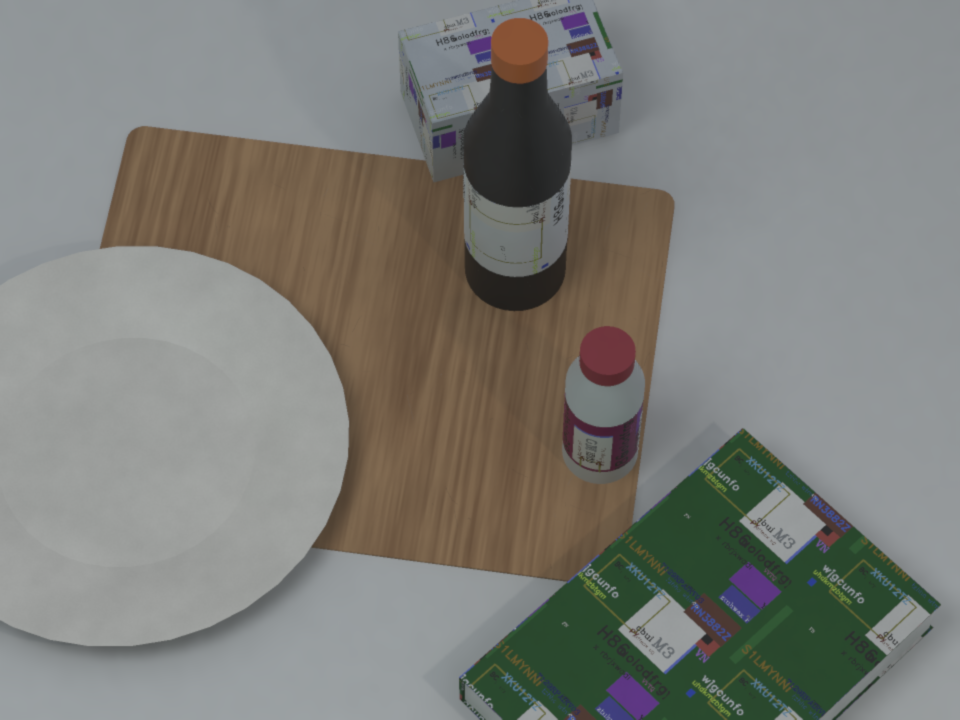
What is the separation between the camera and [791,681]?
1555 millimetres

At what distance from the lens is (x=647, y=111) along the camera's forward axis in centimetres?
177.1

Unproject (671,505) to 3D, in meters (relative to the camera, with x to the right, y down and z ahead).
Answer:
(0.106, 0.081, 1.605)

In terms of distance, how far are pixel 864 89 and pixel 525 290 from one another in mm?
264

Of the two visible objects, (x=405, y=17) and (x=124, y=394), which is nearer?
(x=124, y=394)

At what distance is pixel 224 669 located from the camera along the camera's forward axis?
5.226ft

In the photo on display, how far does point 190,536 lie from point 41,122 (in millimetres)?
301

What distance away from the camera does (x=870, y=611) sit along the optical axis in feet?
5.165

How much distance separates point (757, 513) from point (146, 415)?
1.162 ft

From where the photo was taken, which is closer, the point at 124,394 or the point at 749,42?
the point at 124,394

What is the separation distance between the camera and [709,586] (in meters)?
1.582

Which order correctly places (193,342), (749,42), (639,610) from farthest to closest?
(749,42) > (193,342) > (639,610)

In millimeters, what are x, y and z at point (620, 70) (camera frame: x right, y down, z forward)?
(83, -170, 1704)

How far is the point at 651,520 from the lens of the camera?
1601 millimetres

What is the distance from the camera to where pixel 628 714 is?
1545mm

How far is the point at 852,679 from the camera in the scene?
1.555m

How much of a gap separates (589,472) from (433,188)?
0.712ft
